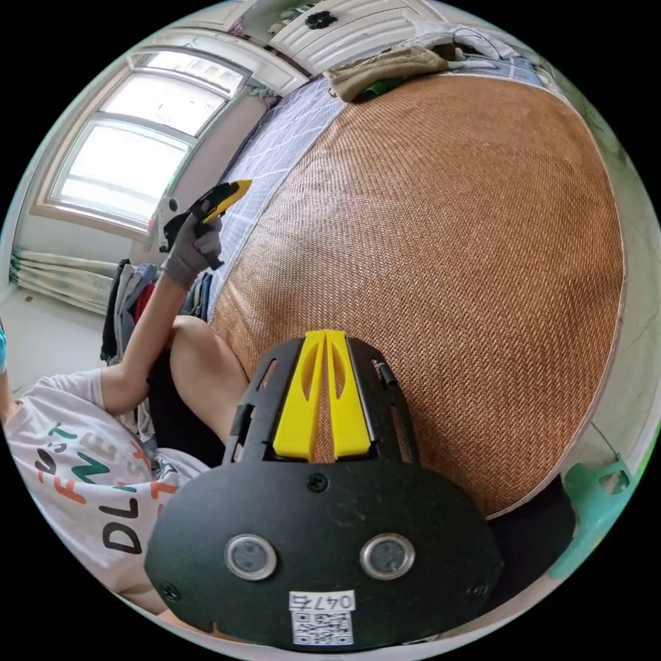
Operator: Now determine: the point at x=491, y=329 or the point at x=233, y=312, which is farther from the camera?
Robot: The point at x=233, y=312
Operator: For this image, is the camera closer to the point at x=354, y=279 or not, when compared with the point at x=427, y=317?
Robot: No
Operator: How far off is the point at x=378, y=394 from whoever took this picture? A rough figure will do.
Robot: 8 cm
Operator: Q: distance between the point at x=427, y=317 and the point at x=291, y=191? A rough figure will do.
Robot: 41 cm
